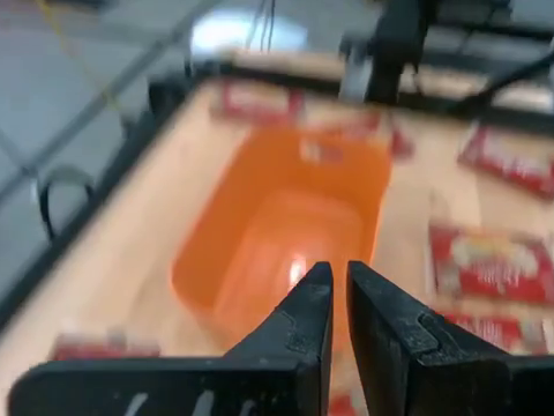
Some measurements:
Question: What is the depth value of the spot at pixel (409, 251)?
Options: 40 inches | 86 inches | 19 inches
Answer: 19 inches

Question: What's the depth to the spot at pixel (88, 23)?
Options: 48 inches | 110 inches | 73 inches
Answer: 110 inches

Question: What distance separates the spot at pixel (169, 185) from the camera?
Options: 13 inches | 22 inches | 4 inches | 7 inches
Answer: 22 inches

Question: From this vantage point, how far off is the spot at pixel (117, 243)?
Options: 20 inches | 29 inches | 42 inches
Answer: 20 inches

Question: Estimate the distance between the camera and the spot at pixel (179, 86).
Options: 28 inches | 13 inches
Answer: 28 inches

